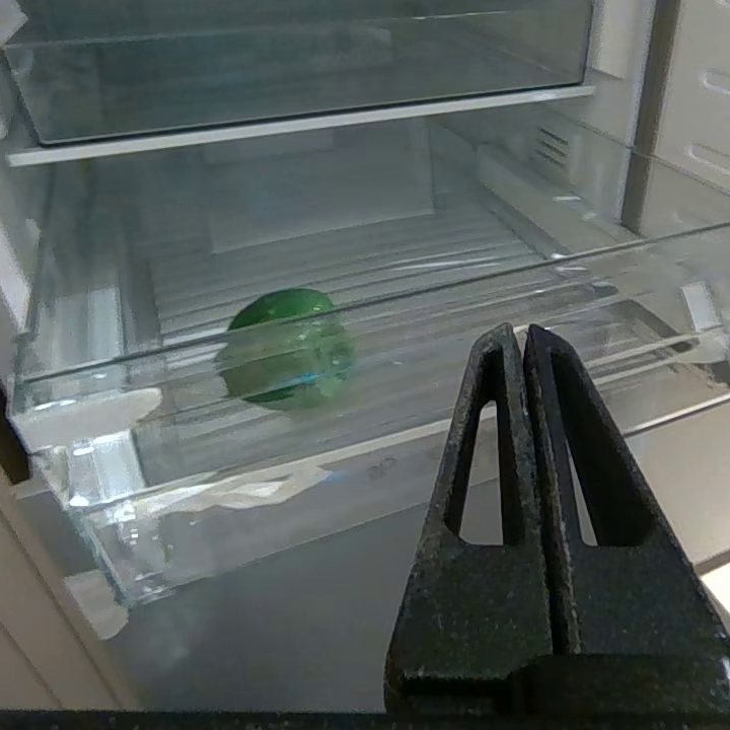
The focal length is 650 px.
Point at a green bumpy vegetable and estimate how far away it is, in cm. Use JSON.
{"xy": [285, 363], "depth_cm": 28.9}
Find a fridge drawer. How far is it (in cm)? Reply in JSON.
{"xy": [132, 67], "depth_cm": 40.7}
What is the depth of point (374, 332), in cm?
30.1
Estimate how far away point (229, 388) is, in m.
0.282
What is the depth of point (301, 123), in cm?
45.7
